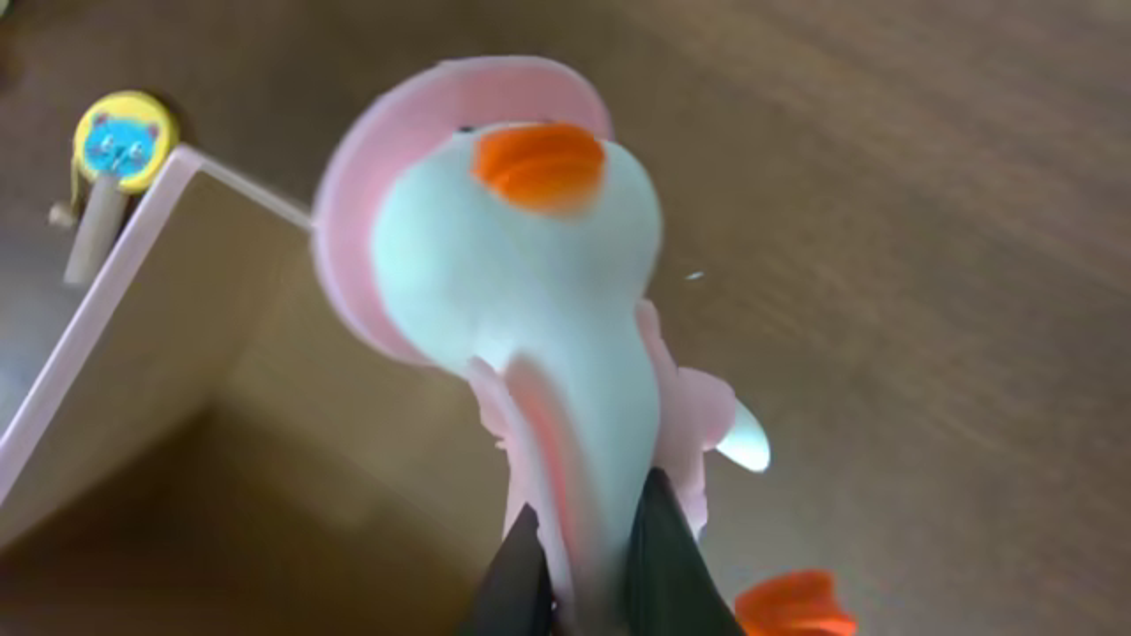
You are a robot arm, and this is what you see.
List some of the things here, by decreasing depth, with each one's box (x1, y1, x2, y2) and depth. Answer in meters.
yellow rattle drum toy: [51, 92, 178, 286]; 0.293 m
white storage box: [0, 147, 758, 636]; 0.290 m

